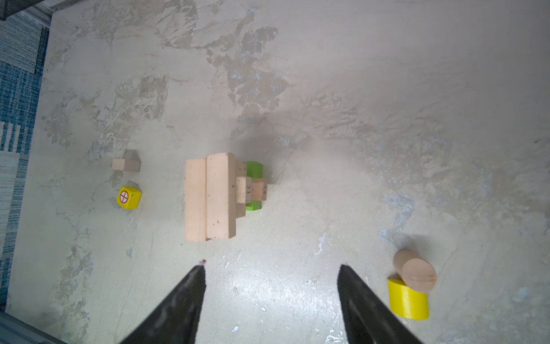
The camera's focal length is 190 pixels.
Projected onto the approach axis, the distance from the fingertips to the green oblong block near (254, 170) comes to 166 mm.
Projected onto the approach axis, the distance from the fingertips to the glossy yellow cylinder near (408, 301) comes to 58 mm.
Projected onto the approach axis, the distance from the fingertips to the tan wooden cylinder near (415, 270) comes to 64 mm.
Relative to where the gripper currently aims, the glossy yellow cylinder near (408, 301) lies 142 mm right and 116 mm down.
To grasp the tan wooden cylinder near (415, 270), the jaws have to slide right.
